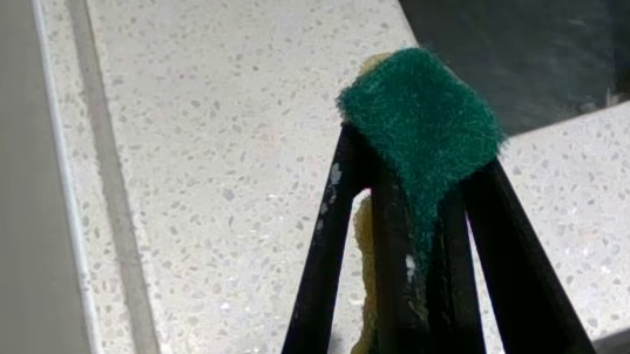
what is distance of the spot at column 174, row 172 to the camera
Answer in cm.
35.3 centimeters
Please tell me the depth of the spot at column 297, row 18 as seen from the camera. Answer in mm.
390 millimeters
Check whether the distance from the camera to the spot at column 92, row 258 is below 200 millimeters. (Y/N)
N
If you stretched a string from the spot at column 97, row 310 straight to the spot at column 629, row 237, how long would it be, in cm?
22.4 centimeters
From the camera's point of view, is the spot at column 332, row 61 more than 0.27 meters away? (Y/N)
Y
